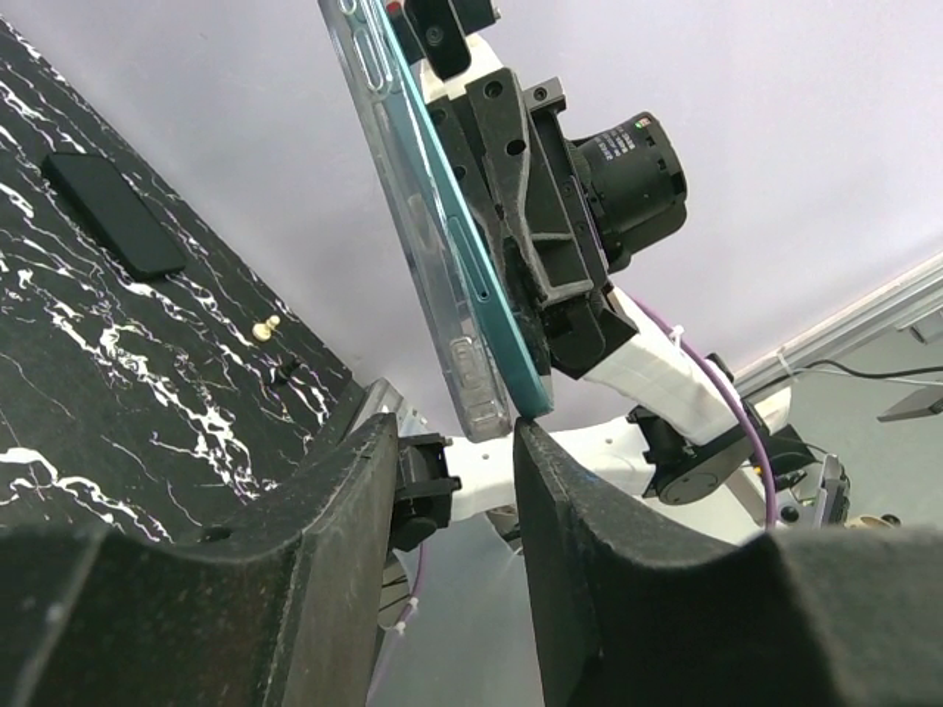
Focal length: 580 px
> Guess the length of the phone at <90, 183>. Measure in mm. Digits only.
154
